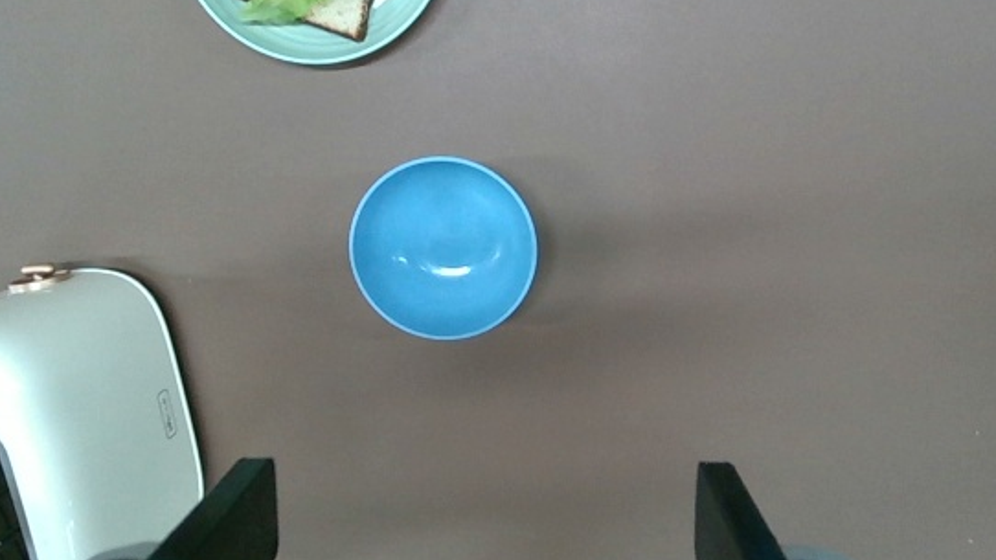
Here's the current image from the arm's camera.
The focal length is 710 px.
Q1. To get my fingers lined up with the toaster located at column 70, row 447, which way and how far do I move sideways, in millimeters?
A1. Close to 278 millimeters left.

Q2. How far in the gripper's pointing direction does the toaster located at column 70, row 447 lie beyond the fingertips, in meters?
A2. About 0.265 meters.

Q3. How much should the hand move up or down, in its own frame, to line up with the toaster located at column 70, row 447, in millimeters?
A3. The gripper should go 110 millimeters down.

